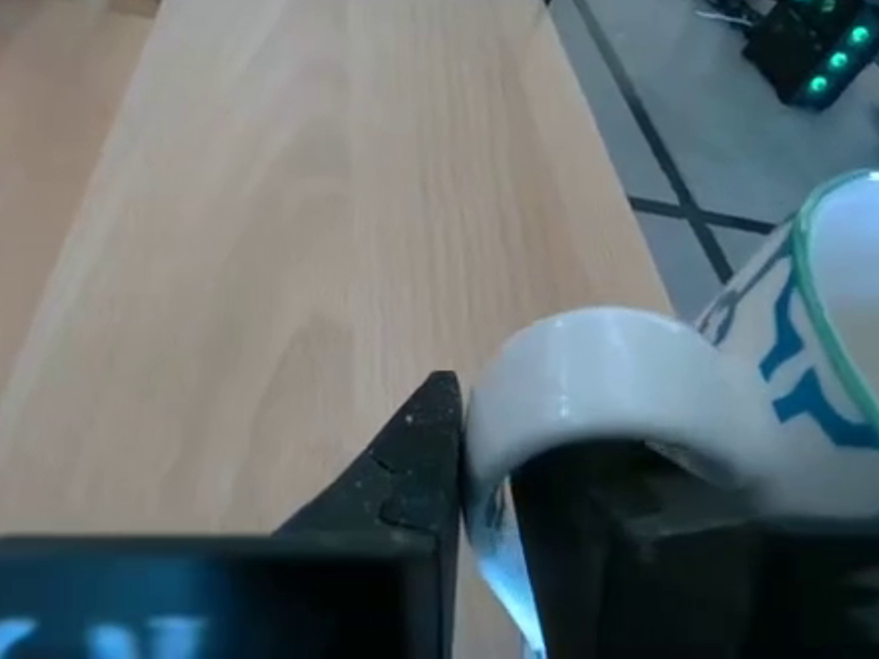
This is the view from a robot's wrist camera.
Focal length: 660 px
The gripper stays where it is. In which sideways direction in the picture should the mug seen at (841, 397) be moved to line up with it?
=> left
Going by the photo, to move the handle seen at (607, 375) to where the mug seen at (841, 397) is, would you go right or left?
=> right
